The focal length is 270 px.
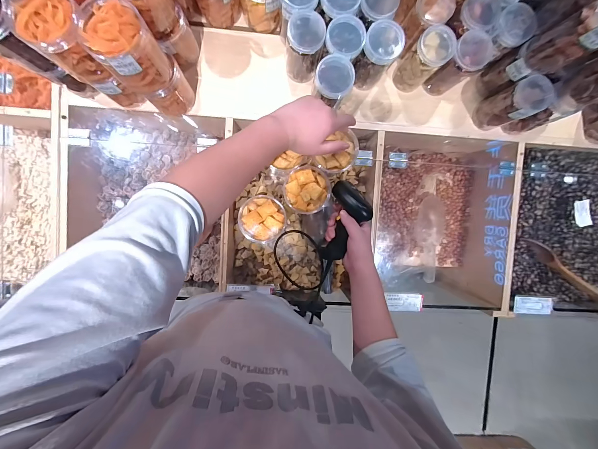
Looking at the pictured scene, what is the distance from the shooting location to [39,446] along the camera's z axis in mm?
142

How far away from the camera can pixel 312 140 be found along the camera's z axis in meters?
0.436

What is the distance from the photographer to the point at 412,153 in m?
0.726

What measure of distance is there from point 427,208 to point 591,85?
0.374 meters

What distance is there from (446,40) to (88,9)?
0.552 m

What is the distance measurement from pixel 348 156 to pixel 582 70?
41.2 cm

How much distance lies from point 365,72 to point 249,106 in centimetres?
24.5

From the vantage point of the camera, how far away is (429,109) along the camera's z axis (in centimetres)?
60.0

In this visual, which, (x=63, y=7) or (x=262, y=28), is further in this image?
(x=262, y=28)

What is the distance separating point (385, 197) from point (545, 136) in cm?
37.3

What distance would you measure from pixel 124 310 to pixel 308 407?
19.1 centimetres

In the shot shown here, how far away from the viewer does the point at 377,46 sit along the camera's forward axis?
0.483 metres

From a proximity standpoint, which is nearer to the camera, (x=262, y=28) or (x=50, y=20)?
(x=50, y=20)

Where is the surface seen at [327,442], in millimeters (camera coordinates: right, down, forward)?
(25, 188, 234)

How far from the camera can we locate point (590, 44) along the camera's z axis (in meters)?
0.396

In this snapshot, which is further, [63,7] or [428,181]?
[428,181]

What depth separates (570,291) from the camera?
2.310 ft

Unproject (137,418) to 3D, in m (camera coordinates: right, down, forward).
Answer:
(-0.114, 0.137, 0.192)

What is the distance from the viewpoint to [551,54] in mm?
454

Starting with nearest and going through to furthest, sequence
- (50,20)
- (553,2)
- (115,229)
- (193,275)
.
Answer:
1. (115,229)
2. (50,20)
3. (553,2)
4. (193,275)

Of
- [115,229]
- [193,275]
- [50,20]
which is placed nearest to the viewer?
[115,229]

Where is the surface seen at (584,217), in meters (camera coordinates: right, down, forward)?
(0.686, -0.017, 0.651)

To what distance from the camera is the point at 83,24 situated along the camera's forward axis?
361 mm
